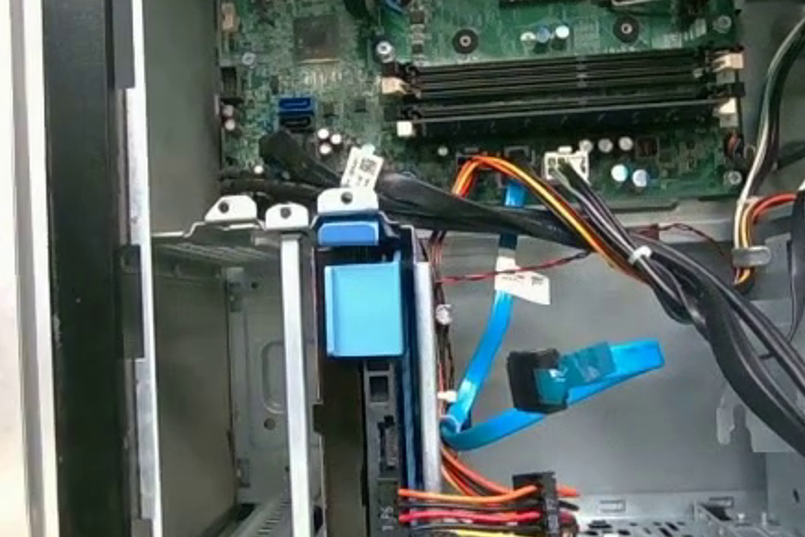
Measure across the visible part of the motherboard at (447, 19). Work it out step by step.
Real size ≈ 24.4 cm
Opposite edges: (218, 19), (737, 19)
Apparent size = 737 − 218 = 519 px
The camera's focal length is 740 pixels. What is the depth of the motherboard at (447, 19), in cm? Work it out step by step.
Distance = focal length × real size / apparent size = 740 × 24.4 / 519 = 34.8 cm
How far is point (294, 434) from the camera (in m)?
0.212
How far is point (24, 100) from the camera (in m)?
0.390
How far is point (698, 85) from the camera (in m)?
0.332
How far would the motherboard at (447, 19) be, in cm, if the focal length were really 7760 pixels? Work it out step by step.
Distance = focal length × real size / apparent size = 7760 × 24.4 / 519 = 364.8 cm
